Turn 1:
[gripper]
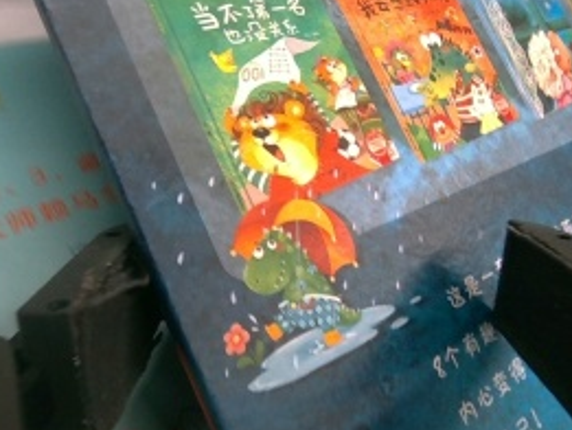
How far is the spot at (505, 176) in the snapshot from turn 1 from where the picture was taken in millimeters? Approximately 111 mm.
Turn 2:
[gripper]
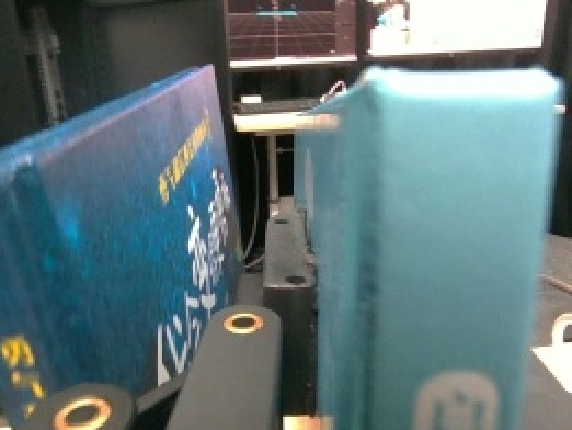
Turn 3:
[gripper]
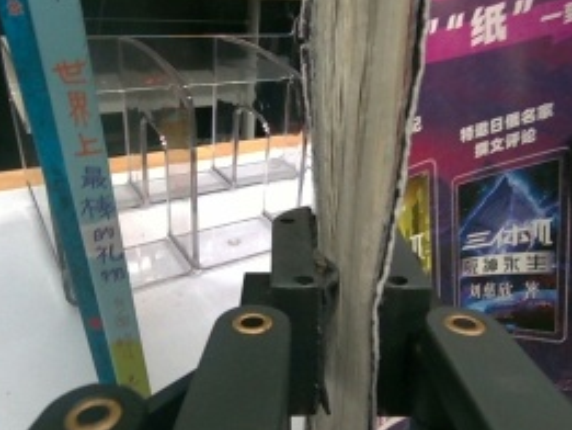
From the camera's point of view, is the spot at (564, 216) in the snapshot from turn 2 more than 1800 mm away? yes
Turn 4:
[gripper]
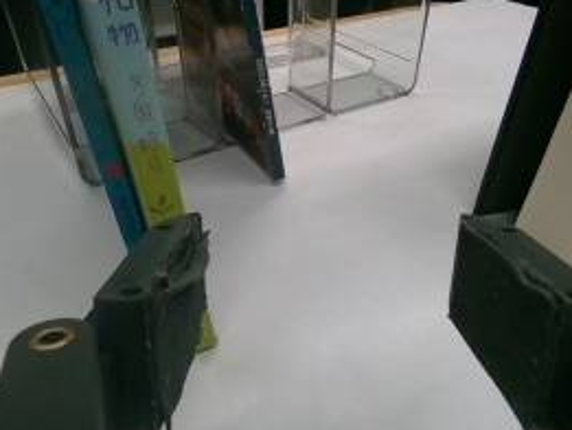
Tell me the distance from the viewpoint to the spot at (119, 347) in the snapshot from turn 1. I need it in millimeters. It's roughly 73 mm from the lens.
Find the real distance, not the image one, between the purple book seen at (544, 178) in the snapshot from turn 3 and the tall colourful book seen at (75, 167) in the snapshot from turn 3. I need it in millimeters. It comes to 146 mm.
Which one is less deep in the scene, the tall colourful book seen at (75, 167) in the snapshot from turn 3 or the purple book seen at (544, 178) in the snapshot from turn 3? Closer: the tall colourful book
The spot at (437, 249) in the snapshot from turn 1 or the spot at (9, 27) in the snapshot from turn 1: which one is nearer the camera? Should be the spot at (437, 249) in the snapshot from turn 1.
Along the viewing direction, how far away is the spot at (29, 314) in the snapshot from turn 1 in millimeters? It's 62 mm away.
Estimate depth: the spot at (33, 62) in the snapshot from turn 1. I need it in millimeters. 148 mm.
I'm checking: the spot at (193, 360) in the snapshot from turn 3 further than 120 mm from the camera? yes
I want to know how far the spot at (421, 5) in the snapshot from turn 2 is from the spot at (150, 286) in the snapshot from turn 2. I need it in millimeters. My estimate is 1781 mm.
